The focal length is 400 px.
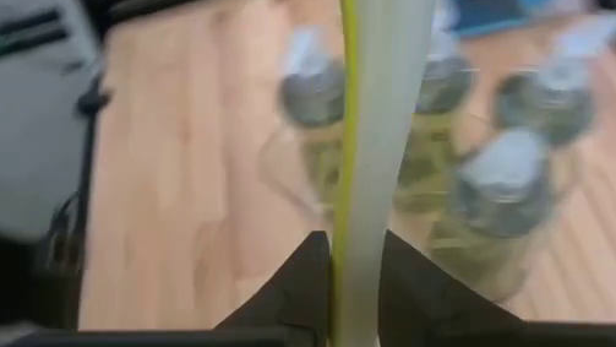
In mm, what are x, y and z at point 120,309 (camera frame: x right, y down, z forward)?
(-222, 161, 467)

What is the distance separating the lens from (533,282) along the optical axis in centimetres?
38.8

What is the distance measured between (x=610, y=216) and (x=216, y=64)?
54.2 cm

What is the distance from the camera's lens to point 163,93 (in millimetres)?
608

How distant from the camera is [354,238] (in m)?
0.09

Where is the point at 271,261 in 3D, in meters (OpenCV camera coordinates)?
(-0.042, 0.101, 0.454)

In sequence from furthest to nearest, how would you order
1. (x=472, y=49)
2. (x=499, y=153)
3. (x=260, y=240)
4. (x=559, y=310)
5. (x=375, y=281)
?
1. (x=472, y=49)
2. (x=260, y=240)
3. (x=559, y=310)
4. (x=499, y=153)
5. (x=375, y=281)

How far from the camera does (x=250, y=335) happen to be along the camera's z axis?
0.114 ft

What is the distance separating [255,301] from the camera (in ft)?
0.22

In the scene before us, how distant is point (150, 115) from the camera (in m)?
0.59

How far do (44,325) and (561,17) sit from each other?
770 mm

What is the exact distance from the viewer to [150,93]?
0.61m

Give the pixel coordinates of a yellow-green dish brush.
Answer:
(369, 102)

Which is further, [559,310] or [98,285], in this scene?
[98,285]

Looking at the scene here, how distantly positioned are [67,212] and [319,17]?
45.1 cm

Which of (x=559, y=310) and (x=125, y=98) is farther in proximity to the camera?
(x=125, y=98)

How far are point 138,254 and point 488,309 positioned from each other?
50.0 cm

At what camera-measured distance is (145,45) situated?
2.183 ft
